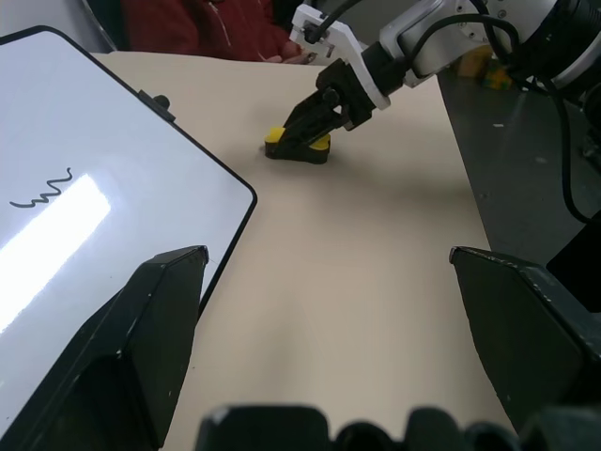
Q: what is distance of pixel (442,55) to the camera
Answer in millimetres. Tell me briefly.
A: 301 mm, roughly.
Q: Pixel (225,229) is it farther from camera than pixel (529,277)?
A: yep
Q: How far does pixel (252,48) lie from the point of view of this shot in millimetres? Answer in a sentence.
A: It's about 1017 mm away.
Q: What depth would a depth sensor at the camera report for pixel (46,42) in millimetres? Answer in a sentence.
A: That's 270 mm.
Q: Looking at this photo, is pixel (11,194) or pixel (586,421) farther from where the picture was taken? Tell me briefly.
A: Probably pixel (11,194).
Q: How far apart, point to point, are pixel (225,229) and pixel (586,421) in millimetres? Tell me briefly.
A: Best guess: 263 mm.
Q: Length of the straight line joining pixel (529,277) and pixel (46,42) in millimetres? Tell me briefly.
A: Just about 340 mm.
